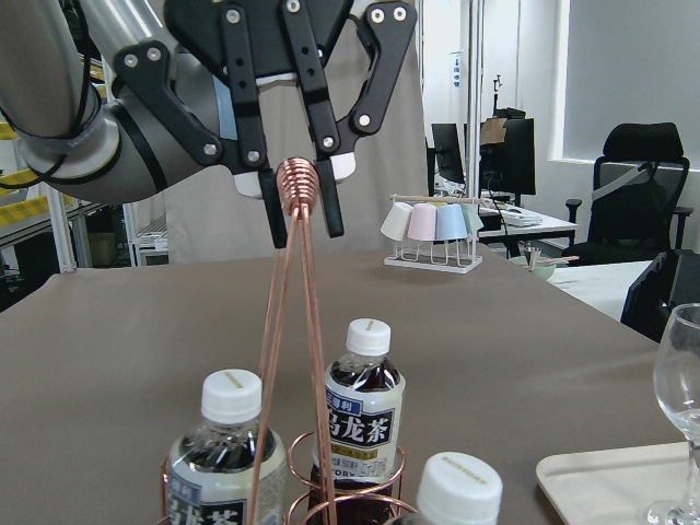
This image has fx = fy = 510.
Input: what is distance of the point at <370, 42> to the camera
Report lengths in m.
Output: 0.229 meters
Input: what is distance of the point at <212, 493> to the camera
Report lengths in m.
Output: 0.263 meters
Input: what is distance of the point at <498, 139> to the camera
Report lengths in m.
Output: 2.266 meters
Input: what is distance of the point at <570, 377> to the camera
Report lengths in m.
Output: 0.709 meters
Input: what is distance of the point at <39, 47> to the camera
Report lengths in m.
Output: 0.388 meters
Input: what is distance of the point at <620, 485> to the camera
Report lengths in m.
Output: 0.493 meters
